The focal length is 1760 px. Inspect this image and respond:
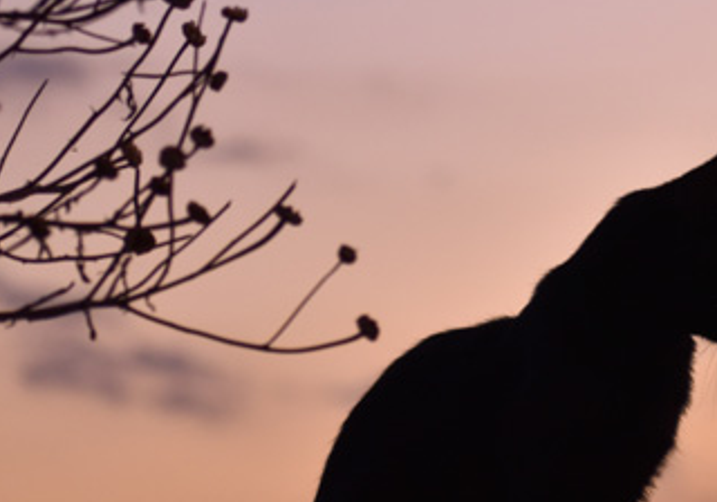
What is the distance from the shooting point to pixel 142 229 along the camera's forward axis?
3727 millimetres

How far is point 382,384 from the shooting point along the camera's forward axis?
6241mm

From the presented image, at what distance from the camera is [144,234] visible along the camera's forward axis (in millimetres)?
3721

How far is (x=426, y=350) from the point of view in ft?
20.6

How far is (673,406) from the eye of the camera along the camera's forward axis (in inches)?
233

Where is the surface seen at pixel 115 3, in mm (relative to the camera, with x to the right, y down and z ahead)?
(-499, -508, 3674)

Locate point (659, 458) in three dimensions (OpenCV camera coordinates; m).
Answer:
(1.03, 0.71, 5.93)

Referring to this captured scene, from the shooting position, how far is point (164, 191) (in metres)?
3.86

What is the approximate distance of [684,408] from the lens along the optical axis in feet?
19.8

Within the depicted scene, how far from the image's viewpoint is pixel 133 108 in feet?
13.9

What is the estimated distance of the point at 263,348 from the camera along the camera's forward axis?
11.6 ft
